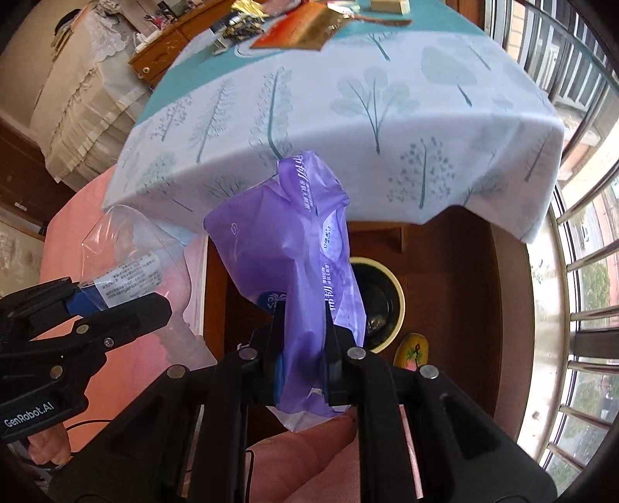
How far does the crumpled purple plastic wrapper near 286,252 lie from the point of view of this shot? Answer in a sentence. Answer: It's about 4 inches away.
How far is the spot at pixel 485,305 from me, looking through this camera? Tell me briefly. Answer: Somewhere near 25 inches.
Distance of the spot at pixel 263,82 from the lens? Answer in a sentence. Answer: The depth is 10 inches.
Work out how far the spot at pixel 376,61 is from the camera's viewpoint. Answer in a sentence. Answer: That's 8 inches.
